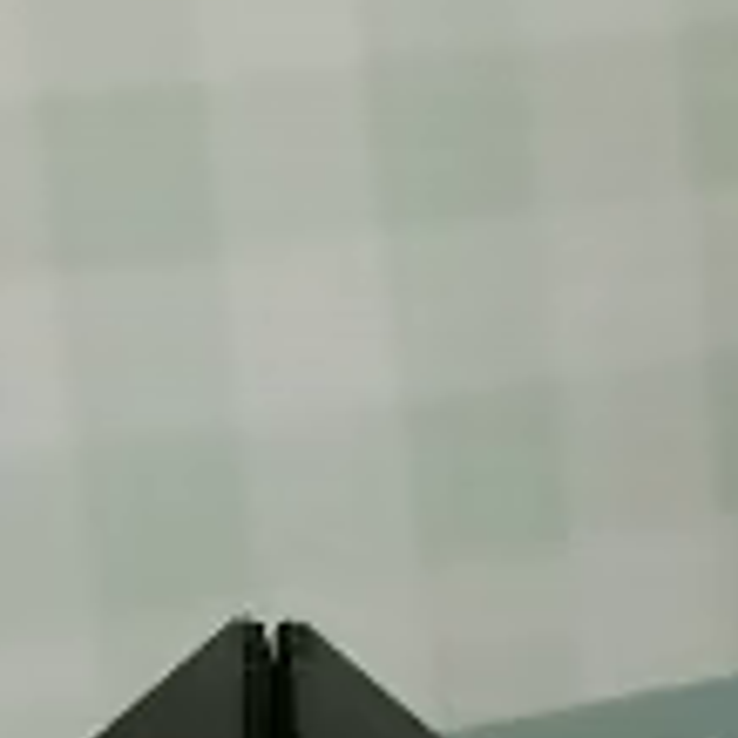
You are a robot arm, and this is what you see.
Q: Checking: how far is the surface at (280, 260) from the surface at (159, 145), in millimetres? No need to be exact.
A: 39 mm
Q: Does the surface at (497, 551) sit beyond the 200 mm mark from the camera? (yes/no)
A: yes
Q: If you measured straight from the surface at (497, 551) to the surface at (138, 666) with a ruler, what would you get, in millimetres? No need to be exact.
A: 91 mm
